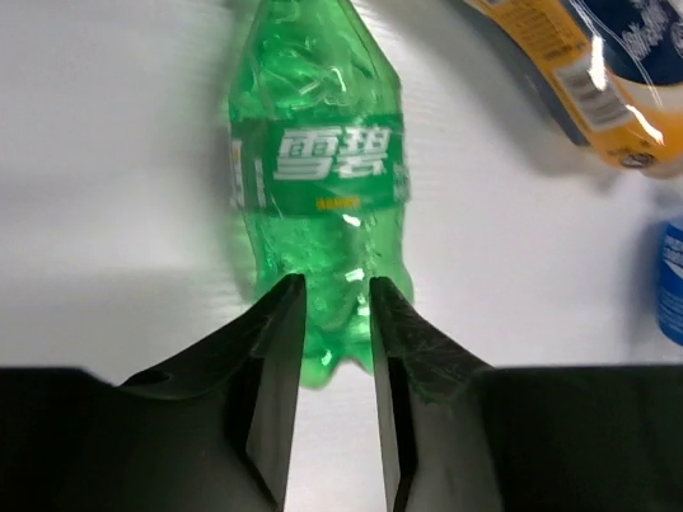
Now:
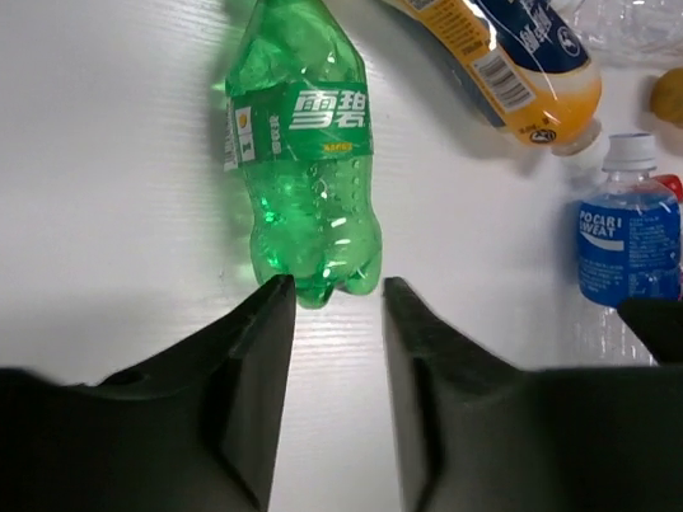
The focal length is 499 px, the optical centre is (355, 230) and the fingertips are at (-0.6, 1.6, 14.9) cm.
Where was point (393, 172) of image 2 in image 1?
[441, 196]
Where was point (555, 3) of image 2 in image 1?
out of view
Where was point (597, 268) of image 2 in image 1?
out of view
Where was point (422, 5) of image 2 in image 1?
out of view
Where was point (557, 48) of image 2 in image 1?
[670, 53]
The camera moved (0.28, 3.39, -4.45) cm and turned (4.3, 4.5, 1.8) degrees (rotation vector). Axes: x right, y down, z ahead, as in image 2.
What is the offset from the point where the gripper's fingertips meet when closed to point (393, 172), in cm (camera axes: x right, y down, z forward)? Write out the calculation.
Match in image 1: (441, 196)
Lens distortion: small
Corrected for the turn = (441, 196) rotated by (-4.3, -4.5, -1.8) degrees = (400, 232)
Shift in y = 232 - 172 = 60 px
Pixels from centre = 232 - 230 = 2 px
Depth = (focal length * move down - pixels from centre * move ahead) / shift = (499 * 3.39 - 2 * (-4.45)) / 60 = (1691.61 - (-8.9)) / 60 = 1700.51 / 60 = 28.3 cm
Right of the camera = (x - centre x) * depth / focal length = (393 - 355) * 28.3 / 499 = 2.2 cm
Down from the camera = (y - centre y) * depth / focal length = (172 - 230) * 28.3 / 499 = -3.3 cm
Offset = (right, down, depth) - fingertips = (2.2, -3.3, 28.3) - (-0.6, 1.6, 14.9) = (2.8, -4.9, 13.4) cm
If I closed now, would that point be between the fingertips? no
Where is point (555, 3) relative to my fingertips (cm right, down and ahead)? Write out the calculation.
Match in image 1: out of view, so can't triangulate
Depth by eye ~ 26.5 cm
Right of the camera ~ 10.7 cm
Down from the camera ~ -12.2 cm
Offset = (right, down, depth) - fingertips = (10.7, -12.2, 26.5) - (-0.6, 1.6, 14.9) = (11.3, -13.8, 11.6) cm
If I closed now, would that point be between the fingertips? no
